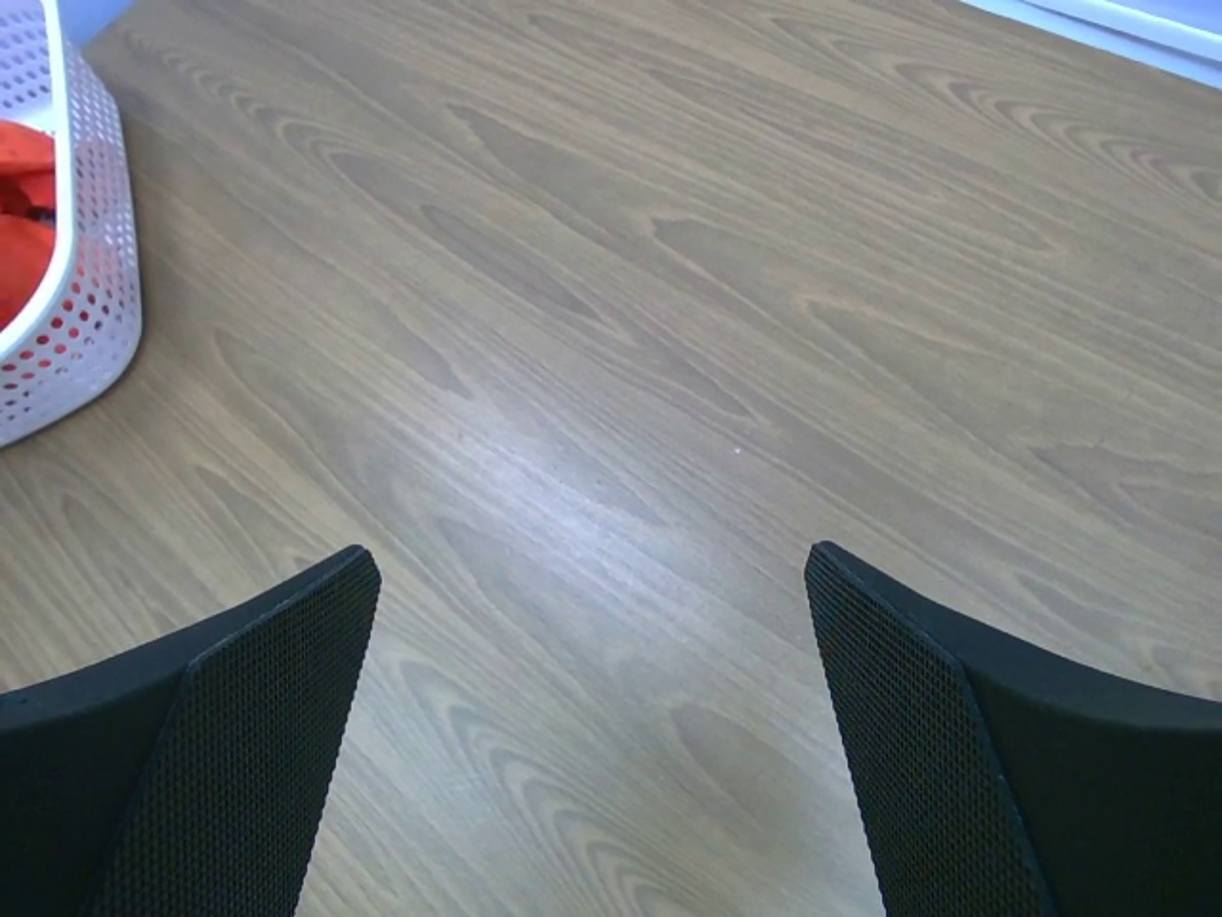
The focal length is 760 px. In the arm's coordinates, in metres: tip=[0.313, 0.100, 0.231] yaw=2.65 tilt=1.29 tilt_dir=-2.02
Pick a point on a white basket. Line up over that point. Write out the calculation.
White basket: at (73, 335)
Going straight down, the gripper lands at: (685, 693)
Gap right in the picture ≈ -0.337 m
Gap up in the picture ≈ 0.201 m
Picture right, in the arm's axes = (cos(yaw), sin(yaw)) = (cos(2.65), sin(2.65)) = (-0.882, 0.472)
Picture up, in the arm's axes = (-sin(yaw), cos(yaw)) = (-0.472, -0.882)
Move = gap right · picture right + gap up · picture up = -0.337 · (-0.882, 0.472) + 0.201 · (-0.472, -0.882) = (0.202, -0.336) m
Goal = tip + move = (0.313, 0.100) + (0.202, -0.336) = (0.515, -0.236) m
Distance to move = √(0.202² + (-0.336)²) = 0.392 m
Lined up to begin with (within 0.02 m)? 0.392 ≥ 0.02, so no
